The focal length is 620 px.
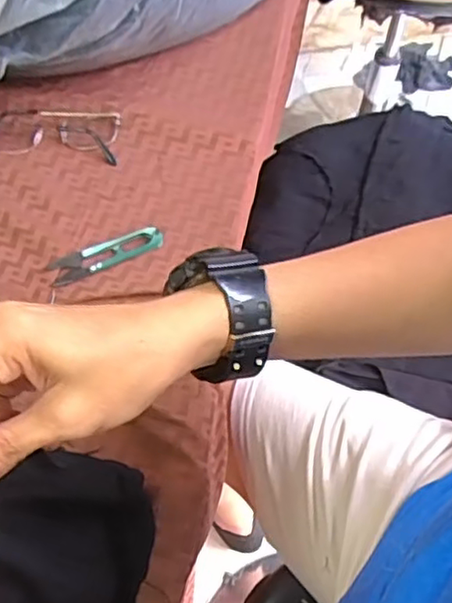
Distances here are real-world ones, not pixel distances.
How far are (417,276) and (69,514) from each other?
0.230 metres

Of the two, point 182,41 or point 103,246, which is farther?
point 182,41

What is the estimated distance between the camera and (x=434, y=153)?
770mm

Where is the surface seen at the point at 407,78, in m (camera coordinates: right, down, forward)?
(0.392, -0.475, 1.494)

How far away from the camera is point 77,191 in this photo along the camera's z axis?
1.870ft

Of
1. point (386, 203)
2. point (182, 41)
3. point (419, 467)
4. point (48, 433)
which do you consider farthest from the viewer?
point (386, 203)

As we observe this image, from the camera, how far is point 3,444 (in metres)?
0.275

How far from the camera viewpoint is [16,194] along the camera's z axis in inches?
22.12

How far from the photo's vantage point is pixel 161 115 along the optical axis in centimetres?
60.9

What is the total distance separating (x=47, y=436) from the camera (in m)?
0.274

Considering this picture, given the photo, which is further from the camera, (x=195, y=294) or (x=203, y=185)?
(x=203, y=185)

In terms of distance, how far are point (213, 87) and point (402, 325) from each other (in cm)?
37.9

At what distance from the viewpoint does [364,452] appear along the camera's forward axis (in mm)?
540

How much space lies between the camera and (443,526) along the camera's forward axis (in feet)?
1.190

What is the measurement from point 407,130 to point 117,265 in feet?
1.397

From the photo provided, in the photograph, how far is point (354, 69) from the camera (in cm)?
154.5

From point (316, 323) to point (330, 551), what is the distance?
27.9cm

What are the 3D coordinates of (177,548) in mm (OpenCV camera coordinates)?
(-34, 174, 417)

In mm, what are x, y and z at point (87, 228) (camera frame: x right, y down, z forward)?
(-121, -61, 552)

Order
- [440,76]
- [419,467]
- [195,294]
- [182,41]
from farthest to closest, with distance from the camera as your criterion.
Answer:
[440,76]
[182,41]
[419,467]
[195,294]

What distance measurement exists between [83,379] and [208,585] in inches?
32.76

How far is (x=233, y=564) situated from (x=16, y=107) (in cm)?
76.1
